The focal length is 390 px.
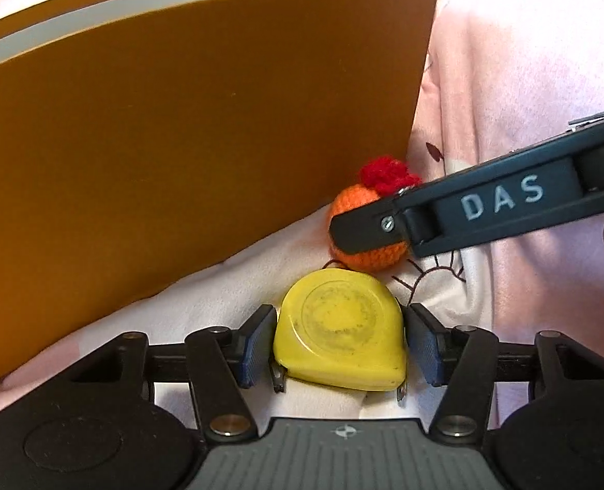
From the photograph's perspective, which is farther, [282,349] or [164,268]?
[164,268]

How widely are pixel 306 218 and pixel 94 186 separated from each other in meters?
0.113

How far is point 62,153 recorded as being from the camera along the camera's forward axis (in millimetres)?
107

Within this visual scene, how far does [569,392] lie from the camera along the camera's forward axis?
0.059m

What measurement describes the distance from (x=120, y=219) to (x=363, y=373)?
0.348 feet

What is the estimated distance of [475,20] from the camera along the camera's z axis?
0.226 meters

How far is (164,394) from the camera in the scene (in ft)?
0.442

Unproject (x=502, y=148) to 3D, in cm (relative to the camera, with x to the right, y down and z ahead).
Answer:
(11.3, -5.4, 19.3)

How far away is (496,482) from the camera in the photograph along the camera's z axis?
1.77 inches

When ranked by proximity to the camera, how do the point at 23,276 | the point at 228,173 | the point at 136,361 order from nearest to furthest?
the point at 136,361
the point at 23,276
the point at 228,173

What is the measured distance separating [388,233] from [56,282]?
0.135 m

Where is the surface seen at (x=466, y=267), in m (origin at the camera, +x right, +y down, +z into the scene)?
(0.086, 0.012, 0.189)

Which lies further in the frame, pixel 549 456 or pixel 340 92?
pixel 340 92

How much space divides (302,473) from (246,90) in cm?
12.9

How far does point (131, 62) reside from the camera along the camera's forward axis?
0.344 feet

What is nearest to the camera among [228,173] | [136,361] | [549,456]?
[549,456]

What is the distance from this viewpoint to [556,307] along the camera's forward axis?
159mm

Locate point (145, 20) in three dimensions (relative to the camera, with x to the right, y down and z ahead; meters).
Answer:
(-0.051, -0.068, 0.099)

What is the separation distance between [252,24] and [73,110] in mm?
69

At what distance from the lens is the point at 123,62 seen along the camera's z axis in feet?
0.337

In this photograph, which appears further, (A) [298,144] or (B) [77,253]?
(A) [298,144]

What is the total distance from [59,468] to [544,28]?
0.937ft

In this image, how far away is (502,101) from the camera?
19.4 centimetres
